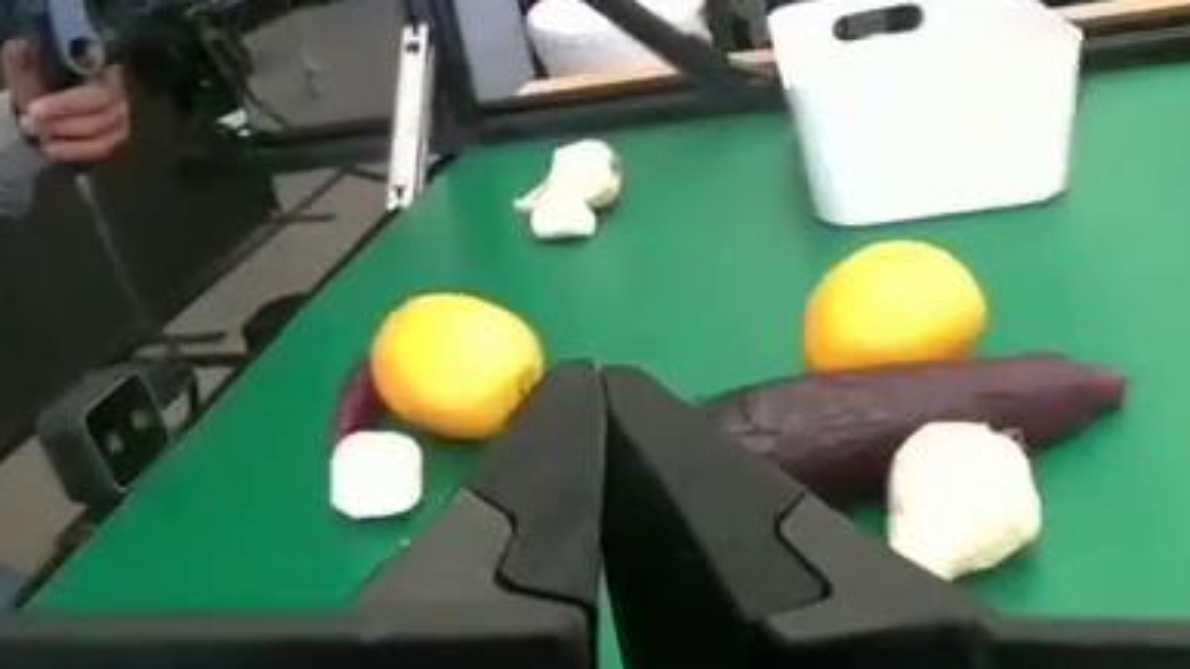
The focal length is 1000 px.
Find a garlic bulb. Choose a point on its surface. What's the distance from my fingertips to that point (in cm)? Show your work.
Where the fingertips would meet: at (608, 397), depth ≈ 10.9 cm
Garlic bulb: at (963, 507), depth ≈ 27.9 cm
Ahead = object depth − fingertip depth = 27.9 − 10.9 = 17.0 cm
Right of the fingertips ≈ 11.6 cm
Down from the fingertips ≈ 6.0 cm
Total distance = √(ahead² + right² + down²) = √(17.0² + 11.6² + 6.0²) = 21.4 cm
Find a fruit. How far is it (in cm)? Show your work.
Location: (895, 312)
Edges: (806, 310), (981, 295)
Apparent size = √((981 − 806)² + (310 − 295)²) = 176 px
Physical size ≈ 6.3 cm
Depth = focal length × physical size ÷ apparent size = 1000 × 6.3 ÷ 176 = 35.8 cm
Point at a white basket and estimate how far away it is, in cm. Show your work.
Location: (929, 103)
Edges: (792, 116), (1076, 78)
Apparent size = √((1076 − 792)² + (116 − 78)²) = 287 px
Physical size ≈ 13.1 cm
Depth = focal length × physical size ÷ apparent size = 1000 × 13.1 ÷ 287 = 45.6 cm
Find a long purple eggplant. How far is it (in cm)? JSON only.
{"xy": [827, 423], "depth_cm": 31.8}
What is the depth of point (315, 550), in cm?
36.6
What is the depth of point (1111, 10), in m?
0.714
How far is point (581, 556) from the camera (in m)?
0.065
